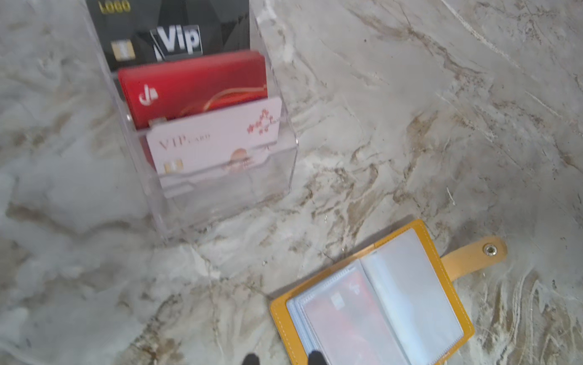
front-most of the spot at pixel (570, 167), the spot at pixel (116, 1): the spot at pixel (116, 1)
front-most of the spot at pixel (266, 309), the spot at pixel (476, 4): the spot at pixel (266, 309)
front-most of the spot at pixel (178, 364), the spot at pixel (271, 199): the spot at pixel (178, 364)
the spot at pixel (14, 223) z-depth: 17.0 cm
the spot at pixel (178, 364) to the spot at pixel (266, 309) dist: 6.5 cm
point-to-point distance the spot at pixel (476, 4)–the spot at pixel (570, 167): 24.1 cm
